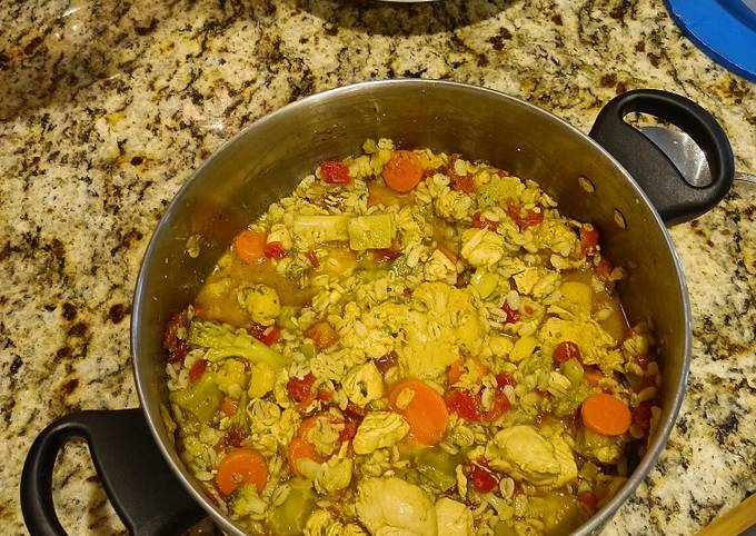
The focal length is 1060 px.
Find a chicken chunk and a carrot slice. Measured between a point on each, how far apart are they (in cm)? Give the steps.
Chicken chunk: at (531, 456), depth ≈ 45.2 cm
Carrot slice: at (421, 410), depth ≈ 47.1 cm
Offset in the image plane ≈ 4.9 cm
Depth offset = 47.1 − 45.2 = 1.9 cm
Distance = √(offset in the image plane² + depth offset²) = √(4.9² + 1.9²) = 5.3 cm
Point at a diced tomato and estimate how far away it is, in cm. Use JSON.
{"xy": [173, 338], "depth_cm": 49.3}
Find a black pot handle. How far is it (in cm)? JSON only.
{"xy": [657, 161], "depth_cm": 47.8}
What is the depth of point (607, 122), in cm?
48.5
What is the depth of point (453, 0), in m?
0.602
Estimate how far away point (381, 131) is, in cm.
52.8
